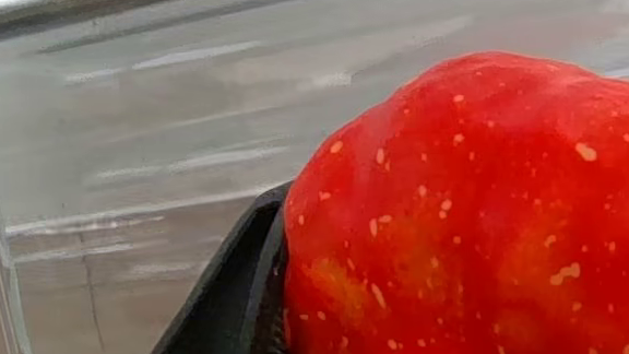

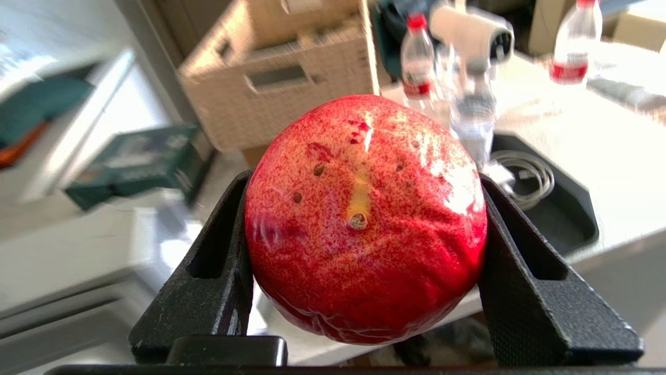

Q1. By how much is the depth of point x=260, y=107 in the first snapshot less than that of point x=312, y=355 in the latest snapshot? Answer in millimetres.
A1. 239 millimeters.

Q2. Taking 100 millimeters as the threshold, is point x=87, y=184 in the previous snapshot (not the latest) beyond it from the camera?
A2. Yes.

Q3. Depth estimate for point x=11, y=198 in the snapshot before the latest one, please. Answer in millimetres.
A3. 253 millimeters.

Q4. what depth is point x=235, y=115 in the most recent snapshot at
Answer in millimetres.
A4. 583 millimeters.

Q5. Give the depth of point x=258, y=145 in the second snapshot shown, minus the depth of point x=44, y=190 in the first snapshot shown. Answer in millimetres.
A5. 372 millimeters.

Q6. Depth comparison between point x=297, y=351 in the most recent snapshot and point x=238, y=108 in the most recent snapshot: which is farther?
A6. Point x=238, y=108 in the most recent snapshot.

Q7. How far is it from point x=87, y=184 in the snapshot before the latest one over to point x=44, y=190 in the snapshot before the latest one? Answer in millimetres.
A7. 15 millimeters.

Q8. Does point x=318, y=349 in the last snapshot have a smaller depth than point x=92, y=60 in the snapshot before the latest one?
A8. No.

